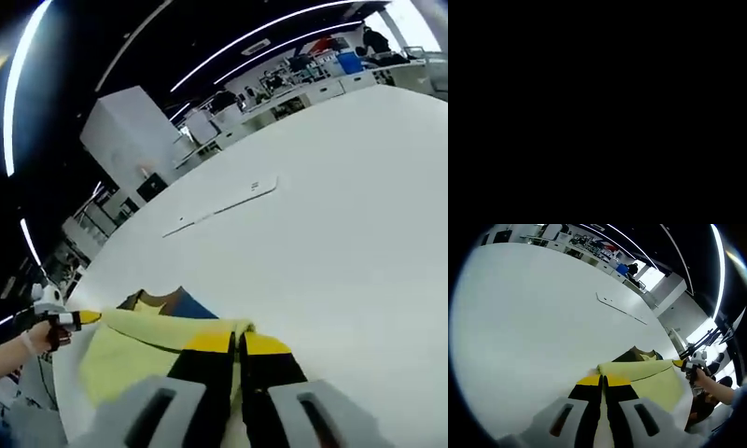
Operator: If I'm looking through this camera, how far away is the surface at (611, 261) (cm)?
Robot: 222 centimeters
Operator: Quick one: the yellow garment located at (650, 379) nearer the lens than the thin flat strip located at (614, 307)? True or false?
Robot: True
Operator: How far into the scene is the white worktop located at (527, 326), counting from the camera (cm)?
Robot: 11 centimeters
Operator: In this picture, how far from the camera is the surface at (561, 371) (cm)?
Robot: 11 centimeters
